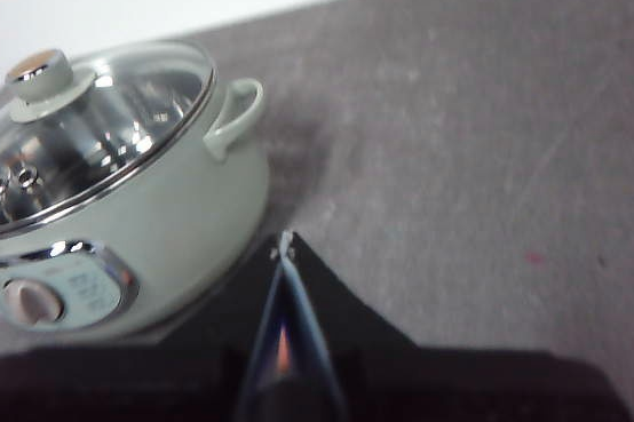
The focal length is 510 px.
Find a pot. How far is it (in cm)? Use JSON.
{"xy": [108, 194], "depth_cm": 31.8}
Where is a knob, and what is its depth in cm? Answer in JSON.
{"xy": [34, 303], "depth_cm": 33.2}
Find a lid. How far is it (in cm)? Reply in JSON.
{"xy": [85, 120], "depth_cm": 38.7}
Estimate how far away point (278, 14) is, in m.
0.822
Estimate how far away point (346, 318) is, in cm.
8.8
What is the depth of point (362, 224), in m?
0.409
